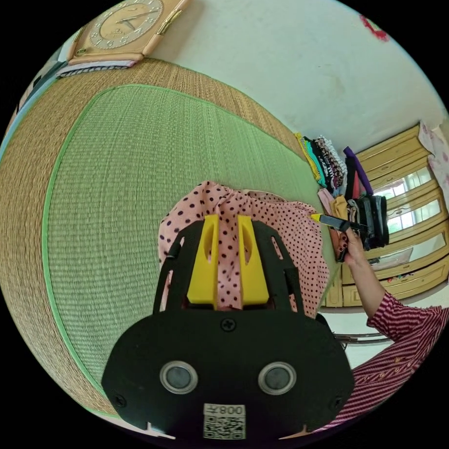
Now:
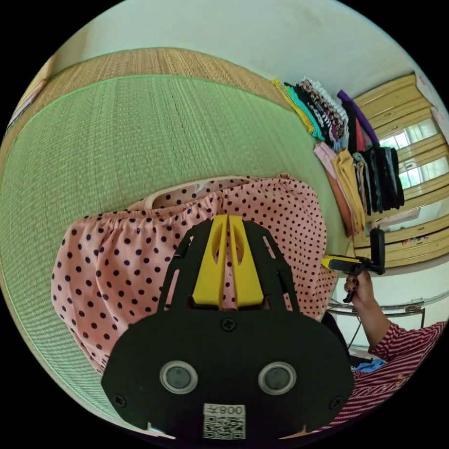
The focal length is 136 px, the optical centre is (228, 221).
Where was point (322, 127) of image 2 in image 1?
[326, 176]
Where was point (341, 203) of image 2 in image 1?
[333, 236]
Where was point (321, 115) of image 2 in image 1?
[327, 167]
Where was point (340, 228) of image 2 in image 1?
[331, 255]
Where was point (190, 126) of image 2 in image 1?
[254, 156]
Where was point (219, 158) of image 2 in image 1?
[268, 181]
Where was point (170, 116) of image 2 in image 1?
[245, 146]
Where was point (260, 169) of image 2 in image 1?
[286, 195]
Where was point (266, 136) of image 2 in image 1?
[290, 176]
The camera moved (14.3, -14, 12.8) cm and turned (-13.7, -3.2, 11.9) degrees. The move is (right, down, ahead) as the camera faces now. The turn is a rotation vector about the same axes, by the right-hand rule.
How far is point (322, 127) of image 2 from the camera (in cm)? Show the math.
In image 1: (326, 176)
Lens distortion: too large to triangulate
Depth by eye ~ 60.3 cm
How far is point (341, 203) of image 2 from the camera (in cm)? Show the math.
In image 1: (333, 236)
Lens distortion: too large to triangulate
Depth by eye ~ 60.8 cm
